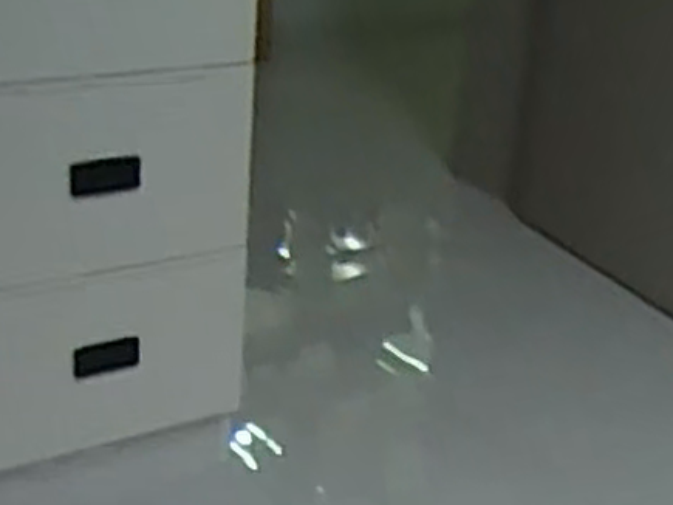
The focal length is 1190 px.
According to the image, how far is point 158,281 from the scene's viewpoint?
1180 millimetres

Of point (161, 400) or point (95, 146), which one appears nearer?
point (95, 146)

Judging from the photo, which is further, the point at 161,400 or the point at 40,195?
the point at 161,400

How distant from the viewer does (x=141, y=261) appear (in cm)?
116.1

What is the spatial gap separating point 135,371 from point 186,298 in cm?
9.3

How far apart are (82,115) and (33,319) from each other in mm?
211

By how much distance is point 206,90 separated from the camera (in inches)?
44.78

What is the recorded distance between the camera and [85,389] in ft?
3.94

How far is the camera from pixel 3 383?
1160 millimetres

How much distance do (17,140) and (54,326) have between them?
0.667 feet

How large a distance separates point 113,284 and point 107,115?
0.17 metres

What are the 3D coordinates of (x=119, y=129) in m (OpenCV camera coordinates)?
(-0.203, -0.115, 1.105)

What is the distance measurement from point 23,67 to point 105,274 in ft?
0.73

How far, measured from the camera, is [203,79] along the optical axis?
113.9 cm

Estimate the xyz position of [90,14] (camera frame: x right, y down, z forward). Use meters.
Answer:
(-0.224, -0.216, 1.077)

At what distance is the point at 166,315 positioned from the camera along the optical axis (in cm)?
119.9

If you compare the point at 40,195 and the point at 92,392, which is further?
the point at 92,392

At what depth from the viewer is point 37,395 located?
1.18 m

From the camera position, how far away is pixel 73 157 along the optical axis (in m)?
1.08

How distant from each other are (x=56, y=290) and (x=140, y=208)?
115 millimetres

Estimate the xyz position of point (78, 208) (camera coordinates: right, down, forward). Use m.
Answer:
(-0.245, -0.042, 1.114)
